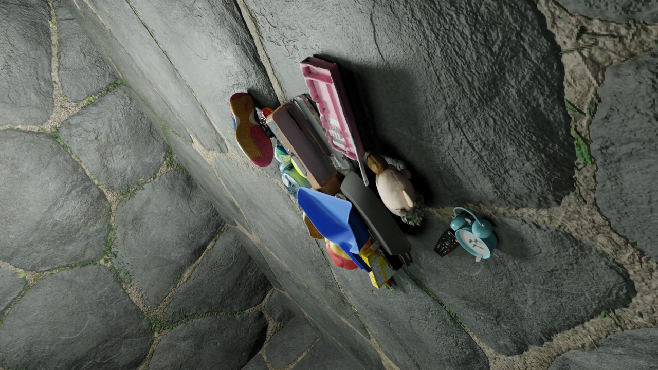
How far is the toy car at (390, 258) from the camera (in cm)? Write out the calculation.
Opposite edges: (381, 245), (399, 269)
Physical span ≈ 7.9 cm
Span in the image = sqrt((399 - 381)^2 + (269 - 245)^2) = 30 px
Focal length ≈ 470 px
Distance = focal length * physical span / span in the image = 470 * 7.9 / 30 = 123.8 cm
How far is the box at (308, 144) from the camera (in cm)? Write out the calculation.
Opposite edges: (281, 104), (338, 191)
Physical span ≈ 24.5 cm
Span in the image = sqrt((338 - 281)^2 + (191 - 104)^2) = 104 px
Distance = focal length * physical span / span in the image = 470 * 24.5 / 104 = 110.7 cm
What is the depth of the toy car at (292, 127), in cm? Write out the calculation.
Opposite edges: (277, 107), (317, 160)
Physical span ≈ 16.8 cm
Span in the image = sqrt((317 - 277)^2 + (160 - 107)^2) = 66 px
Distance = focal length * physical span / span in the image = 470 * 16.8 / 66 = 119.6 cm
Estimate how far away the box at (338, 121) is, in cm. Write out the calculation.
Opposite edges: (318, 58), (365, 185)
Physical span ≈ 26.9 cm
Span in the image = sqrt((365 - 318)^2 + (185 - 58)^2) = 135 px
Distance = focal length * physical span / span in the image = 470 * 26.9 / 135 = 93.7 cm
